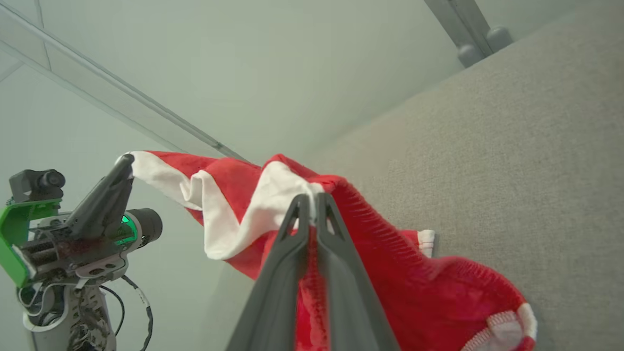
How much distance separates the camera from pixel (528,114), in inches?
9.6 in.
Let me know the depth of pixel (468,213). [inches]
9.4 in.
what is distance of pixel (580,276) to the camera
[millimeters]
161 mm.
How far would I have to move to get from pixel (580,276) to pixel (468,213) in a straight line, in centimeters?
8.8 cm.
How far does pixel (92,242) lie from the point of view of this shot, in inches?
8.6 in.
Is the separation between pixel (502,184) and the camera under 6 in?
No.
